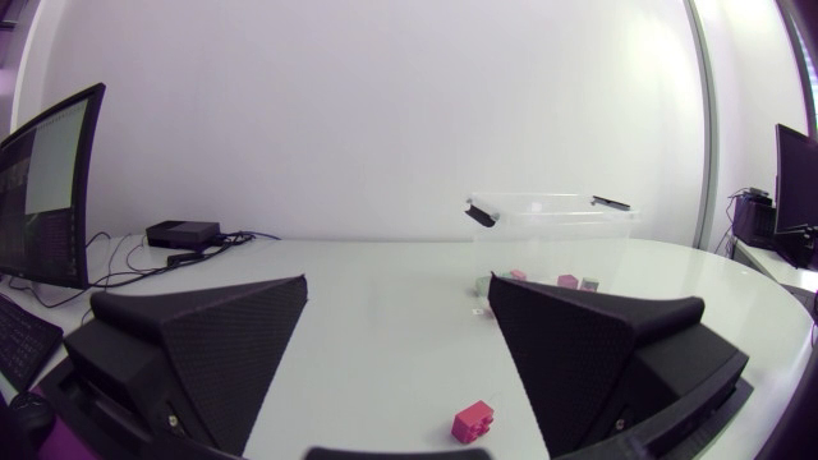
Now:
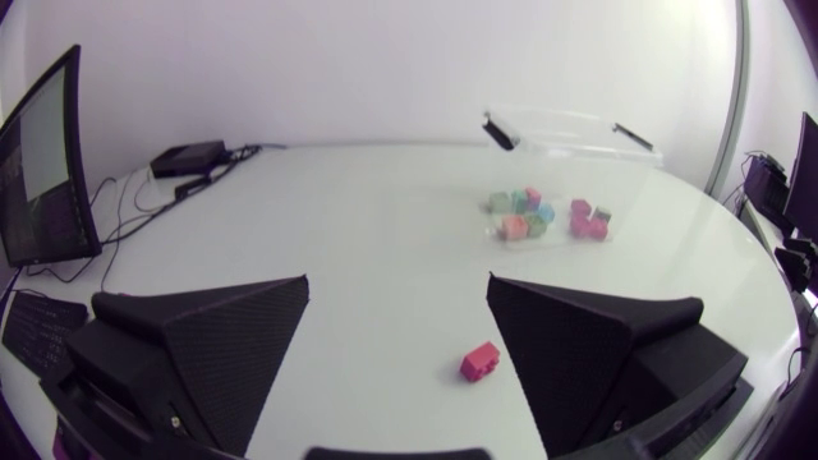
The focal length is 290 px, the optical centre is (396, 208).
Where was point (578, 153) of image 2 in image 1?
[554, 220]
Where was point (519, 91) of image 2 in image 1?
[501, 185]
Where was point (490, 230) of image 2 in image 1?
[477, 311]
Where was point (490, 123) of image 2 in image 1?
[472, 207]
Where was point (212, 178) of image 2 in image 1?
[205, 255]
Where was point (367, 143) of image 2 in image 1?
[357, 240]
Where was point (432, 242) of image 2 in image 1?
[419, 322]
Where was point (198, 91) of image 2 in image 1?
[201, 170]
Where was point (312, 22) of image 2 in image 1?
[311, 118]
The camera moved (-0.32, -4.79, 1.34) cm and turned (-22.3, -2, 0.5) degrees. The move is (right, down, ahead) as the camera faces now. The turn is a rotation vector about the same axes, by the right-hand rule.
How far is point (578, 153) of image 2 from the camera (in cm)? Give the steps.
Match in image 1: (554, 220)
Lens distortion: too large to triangulate
Depth ≈ 29.7 cm
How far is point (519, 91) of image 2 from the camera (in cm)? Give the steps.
Match in image 1: (501, 185)
Lens distortion: too large to triangulate
Depth ≈ 68.4 cm
